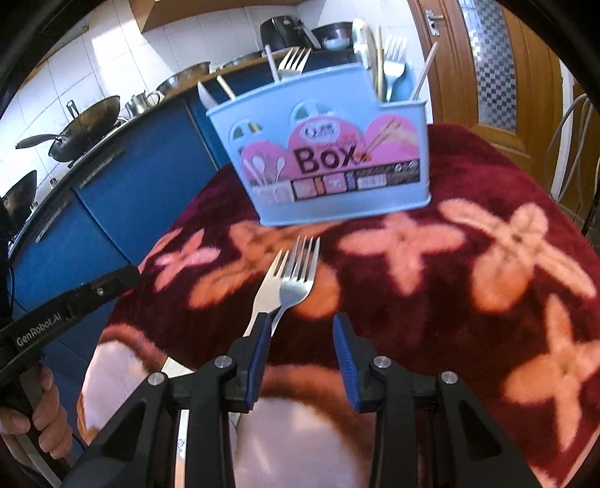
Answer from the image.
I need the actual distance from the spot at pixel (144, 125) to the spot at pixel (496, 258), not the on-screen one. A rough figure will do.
71cm
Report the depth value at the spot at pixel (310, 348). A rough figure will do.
13cm
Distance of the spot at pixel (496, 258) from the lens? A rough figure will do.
13cm
